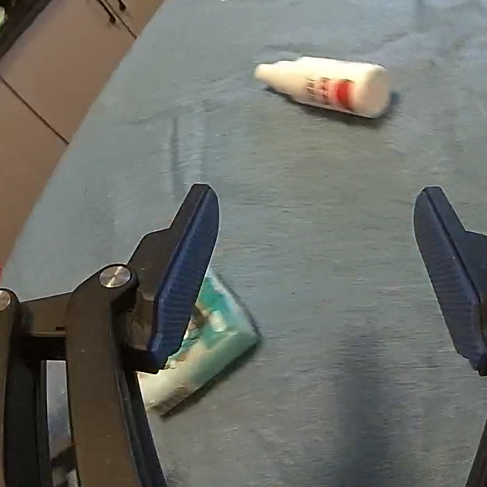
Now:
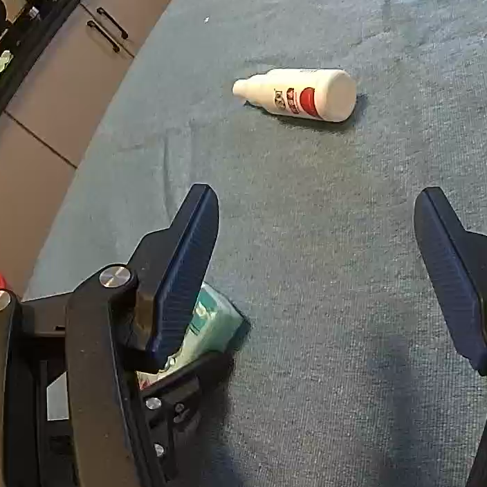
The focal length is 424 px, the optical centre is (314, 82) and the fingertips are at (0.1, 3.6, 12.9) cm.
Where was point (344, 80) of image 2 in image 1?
[381, 76]
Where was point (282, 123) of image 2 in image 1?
[307, 112]
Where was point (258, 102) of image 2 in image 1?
[284, 88]
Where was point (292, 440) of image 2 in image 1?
[310, 440]
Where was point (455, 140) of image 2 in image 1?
out of view
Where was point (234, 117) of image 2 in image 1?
[253, 102]
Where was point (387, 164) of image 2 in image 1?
[421, 164]
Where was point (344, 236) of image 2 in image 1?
[374, 234]
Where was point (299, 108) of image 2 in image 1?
[332, 100]
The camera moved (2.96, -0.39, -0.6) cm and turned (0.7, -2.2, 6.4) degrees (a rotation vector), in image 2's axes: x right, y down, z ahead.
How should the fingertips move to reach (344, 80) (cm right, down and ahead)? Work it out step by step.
Same point in image 1: (381, 76)
Lens distortion: small
Corrected for the turn = (381, 76) rotated by (-0.7, 2.2, -6.4) degrees = (397, 73)
Shift in x = 397 - 344 = 53 px
Pixels from centre = 397 - 314 = 83 px
Depth = (focal length * move right - pixels from centre * move ahead) / shift = (424 * 2.96 - 83 * (-0.6)) / 53 = (1255.04 - (-49.8)) / 53 = 1304.84 / 53 = 24.6 cm
Right of the camera = (x - centre x) * depth / focal length = (344 - 314) * 24.6 / 424 = 1.7 cm
Down from the camera = (y - centre y) * depth / focal length = (80 - 82) * 24.6 / 424 = -0.1 cm
From the fingertips = (right, down, depth) - fingertips = (1.7, -0.1, 24.6) - (0.1, 3.6, 12.9) = (1.6, -3.7, 11.7) cm
Between the fingers? no
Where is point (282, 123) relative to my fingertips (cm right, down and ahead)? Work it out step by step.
Same point in image 1: (307, 112)
Lens distortion: small
Corrected for the turn = (307, 112) rotated by (-0.7, 2.2, -6.4) degrees = (327, 117)
Shift in x = 327 - 282 = 45 px
Pixels from centre = 327 - 314 = 13 px
Depth = (focal length * move right - pixels from centre * move ahead) / shift = (424 * 2.96 - 13 * (-0.6)) / 45 = (1255.04 - (-7.8)) / 45 = 1262.84 / 45 = 28.1 cm
Right of the camera = (x - centre x) * depth / focal length = (282 - 314) * 28.1 / 424 = -2.1 cm
Down from the camera = (y - centre y) * depth / focal length = (123 - 82) * 28.1 / 424 = 2.7 cm
From the fingertips = (right, down, depth) - fingertips = (-2.1, 2.7, 28.1) - (0.1, 3.6, 12.9) = (-2.2, -0.9, 15.2) cm
Between the fingers? no
